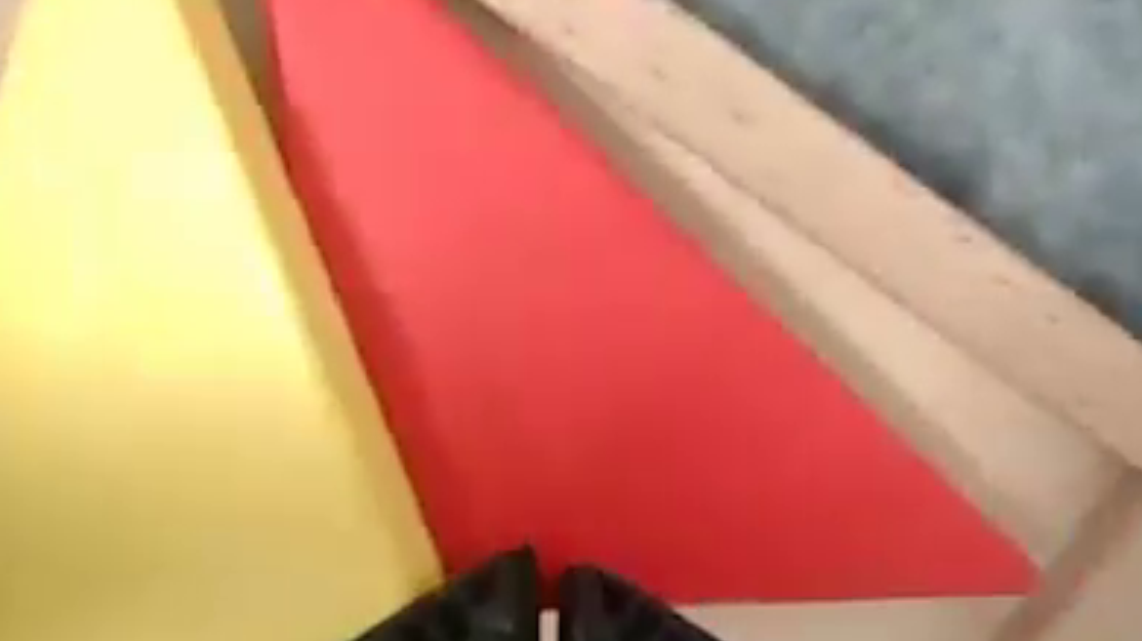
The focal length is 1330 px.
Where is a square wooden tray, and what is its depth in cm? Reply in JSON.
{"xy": [1096, 452], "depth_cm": 12.8}
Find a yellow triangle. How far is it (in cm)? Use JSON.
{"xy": [144, 490], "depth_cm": 12.1}
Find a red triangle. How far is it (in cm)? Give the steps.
Pixel: (595, 402)
Opposite edges: (407, 470), (655, 208)
Span in the image = sqrt((655 - 407)^2 + (470 - 208)^2) = 361 px
Physical span: about 3.4 cm
Depth = focal length * physical span / span in the image = 1330 * 3.4 / 361 = 12.5 cm
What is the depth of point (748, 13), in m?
0.12
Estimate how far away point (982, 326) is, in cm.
12.1
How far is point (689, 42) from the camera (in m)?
0.12
